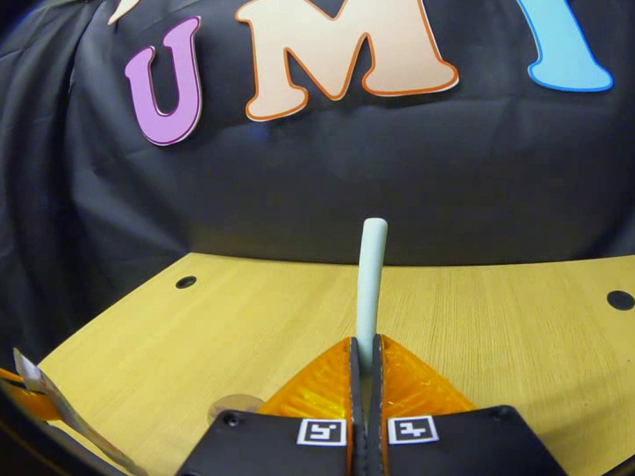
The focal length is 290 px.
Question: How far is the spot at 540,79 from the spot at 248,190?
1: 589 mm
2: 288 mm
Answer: 1: 589 mm

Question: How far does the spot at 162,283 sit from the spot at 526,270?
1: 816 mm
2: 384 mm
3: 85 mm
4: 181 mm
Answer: 1: 816 mm

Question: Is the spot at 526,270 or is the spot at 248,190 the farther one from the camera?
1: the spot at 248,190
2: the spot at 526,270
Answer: 1: the spot at 248,190

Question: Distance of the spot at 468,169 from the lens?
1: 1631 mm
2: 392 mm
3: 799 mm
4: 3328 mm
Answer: 2: 392 mm

